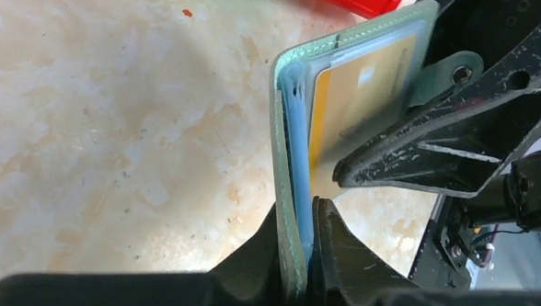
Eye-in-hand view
| the surface at (240, 4) depth estimate | 31 centimetres |
| depth reading for the surface at (361, 35) | 13 centimetres |
| front-most of the surface at (85, 167), the surface at (469, 201) | the surface at (85, 167) |
| 3D dist the surface at (0, 138) to the surface at (469, 201) | 48 centimetres |
| deeper object, the surface at (518, 187) vs the surface at (148, 103) | the surface at (518, 187) |
| depth reading for the surface at (0, 138) | 19 centimetres |
